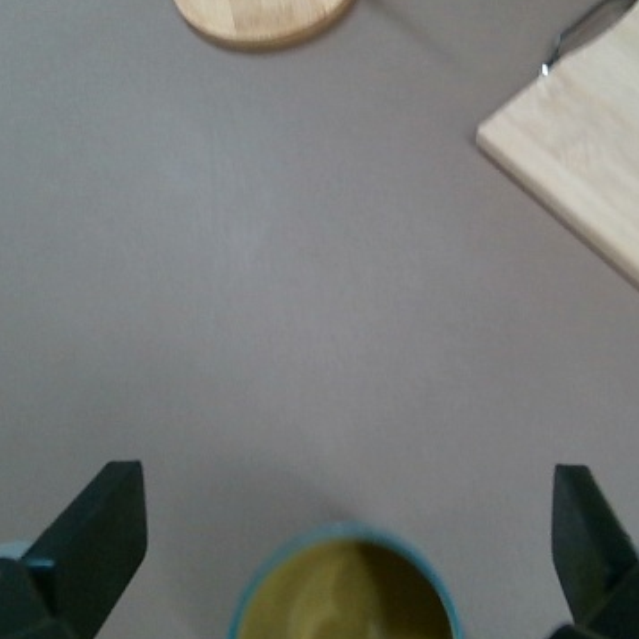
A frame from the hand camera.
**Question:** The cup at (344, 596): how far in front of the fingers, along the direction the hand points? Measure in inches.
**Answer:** About 4.4 inches along the axis.

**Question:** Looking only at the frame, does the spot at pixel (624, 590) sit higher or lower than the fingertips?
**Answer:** The spot at pixel (624, 590) is lower in the frame.

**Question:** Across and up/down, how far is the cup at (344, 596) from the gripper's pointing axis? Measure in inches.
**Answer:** Go 0.4 inches to the left and 3.7 inches down.

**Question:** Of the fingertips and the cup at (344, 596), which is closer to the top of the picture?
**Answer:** The fingertips are closer to the top edge than the cup at (344, 596).

